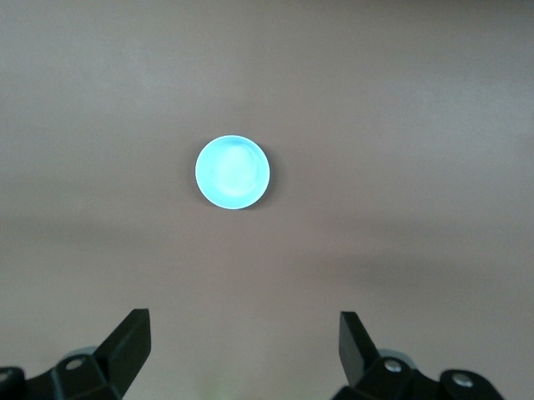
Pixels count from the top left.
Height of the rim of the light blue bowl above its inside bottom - 0.027 m
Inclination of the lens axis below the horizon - 79°
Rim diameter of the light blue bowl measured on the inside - 0.112 m
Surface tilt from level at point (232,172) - 2°
